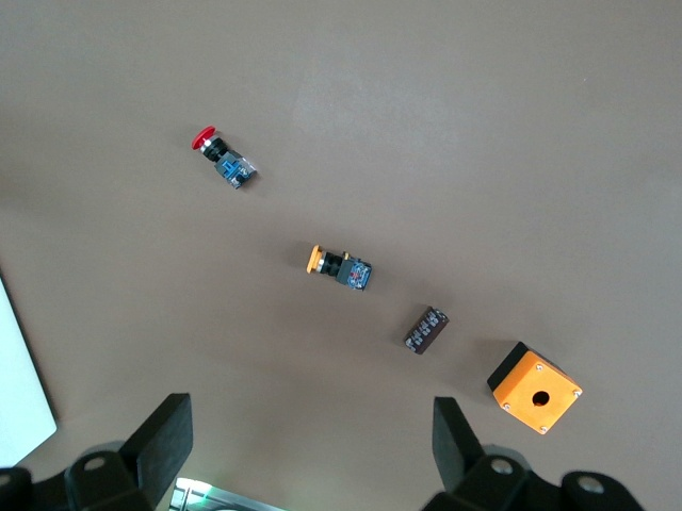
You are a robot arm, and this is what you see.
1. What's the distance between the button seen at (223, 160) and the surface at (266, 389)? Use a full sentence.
The segment joining the button seen at (223, 160) and the surface at (266, 389) has a length of 0.329 meters.
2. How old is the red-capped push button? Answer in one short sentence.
The photo can't show how old the red-capped button is.
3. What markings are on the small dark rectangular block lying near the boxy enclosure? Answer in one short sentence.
It has rows of pale, light-coloured markings on its dark face.
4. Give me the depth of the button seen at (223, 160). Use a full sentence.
Along the camera's viewing axis, the button seen at (223, 160) is 0.502 meters out.
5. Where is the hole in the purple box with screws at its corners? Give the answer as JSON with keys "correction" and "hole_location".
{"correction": "the box is orange-yellow and black, not purple", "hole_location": "near the middle of the orange-yellow face"}
